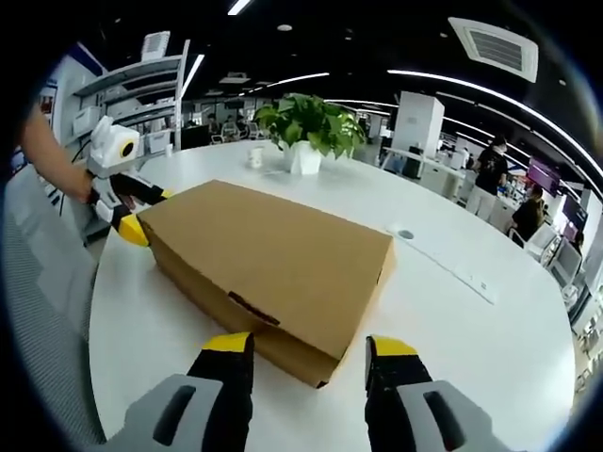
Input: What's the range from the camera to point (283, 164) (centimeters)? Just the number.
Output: 81.8
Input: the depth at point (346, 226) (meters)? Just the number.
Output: 0.197
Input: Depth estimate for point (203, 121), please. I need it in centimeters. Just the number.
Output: 487.5
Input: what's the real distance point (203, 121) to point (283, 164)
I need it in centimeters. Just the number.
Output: 635.9
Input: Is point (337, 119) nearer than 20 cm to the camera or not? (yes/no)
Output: No.
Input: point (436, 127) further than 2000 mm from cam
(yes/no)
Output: Yes.
